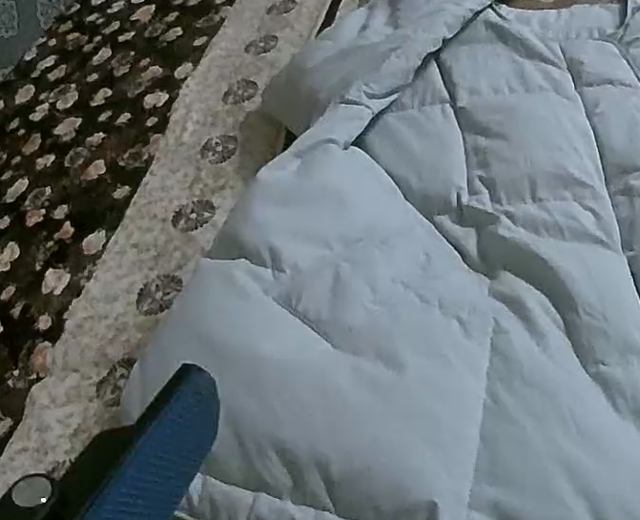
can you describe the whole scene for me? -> a pale, quilted padded garment is spread out and fills most of the right side of the view. under and beside it is patterned fabric, with a beige band of round motifs and a dark area covered in small pale flowers. a blue and black gripper finger reaches in from the bottom left.
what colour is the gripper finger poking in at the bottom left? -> the gripper finger is blue, with black parts beside it.
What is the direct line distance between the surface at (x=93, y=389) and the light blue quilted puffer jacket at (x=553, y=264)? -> 352 millimetres.
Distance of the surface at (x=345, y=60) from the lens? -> 520 millimetres.
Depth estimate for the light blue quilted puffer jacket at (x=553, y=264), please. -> 328 millimetres.
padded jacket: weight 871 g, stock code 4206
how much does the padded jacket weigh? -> 871 g
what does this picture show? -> it shows a pale padded jacket lying on floral patterned fabric, with a gripper finger at the lower left.
